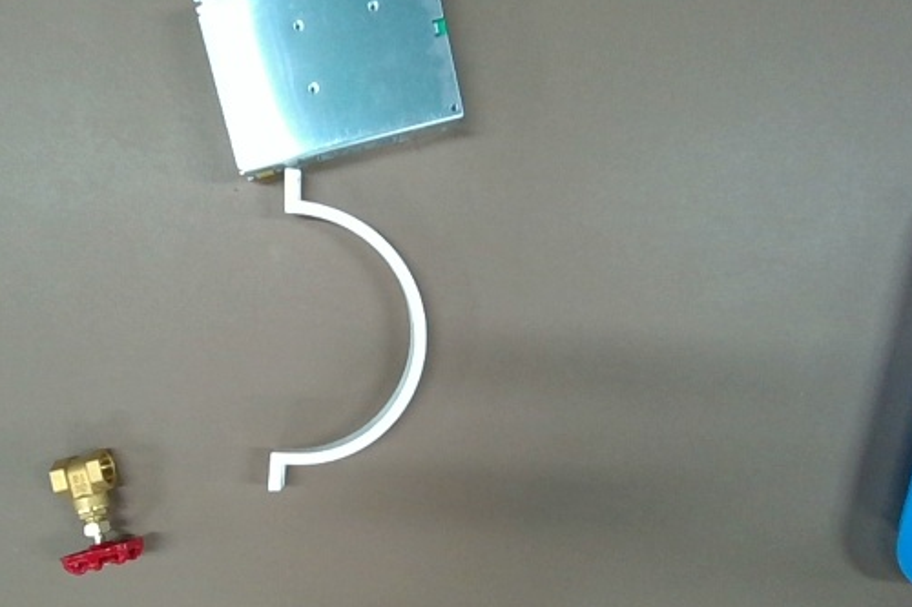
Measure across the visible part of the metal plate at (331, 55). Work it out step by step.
Real span ≈ 12.9 cm
Edges: (218, 85), (445, 26)
Span in pixels = √((445 - 218)² + (85 - 26)²) = 235 px
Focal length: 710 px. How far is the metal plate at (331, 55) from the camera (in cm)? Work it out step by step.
Depth = focal length × real span / span in pixels = 710 × 12.9 / 235 = 39.0 cm
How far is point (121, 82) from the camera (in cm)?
42.2
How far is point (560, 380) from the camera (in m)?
0.46
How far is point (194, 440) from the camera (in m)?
0.47
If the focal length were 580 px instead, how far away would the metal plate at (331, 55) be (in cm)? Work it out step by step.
Depth = focal length × real span / span in pixels = 580 × 12.9 / 235 = 31.8 cm
